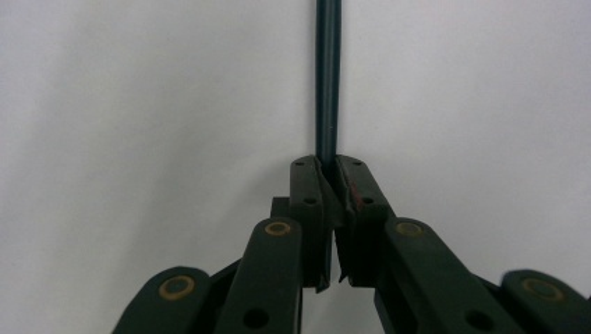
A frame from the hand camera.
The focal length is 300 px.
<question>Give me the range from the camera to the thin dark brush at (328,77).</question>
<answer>99 millimetres</answer>
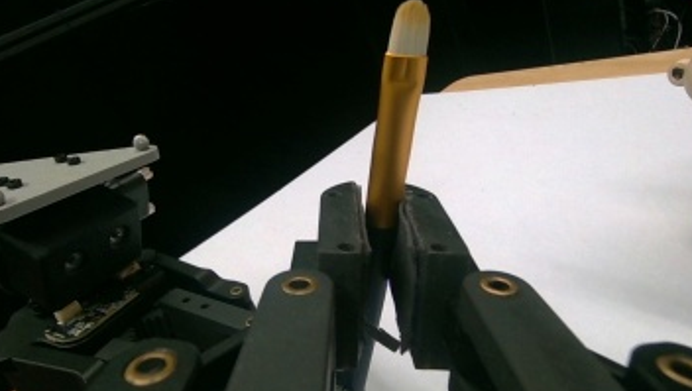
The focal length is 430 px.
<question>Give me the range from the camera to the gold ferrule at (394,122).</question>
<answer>95 millimetres</answer>
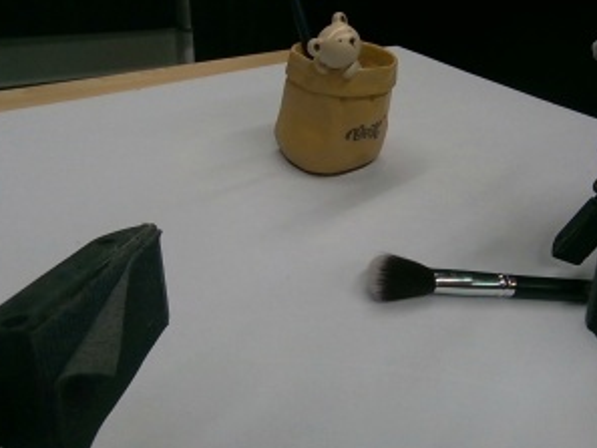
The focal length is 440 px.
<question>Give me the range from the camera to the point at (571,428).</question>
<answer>173 millimetres</answer>
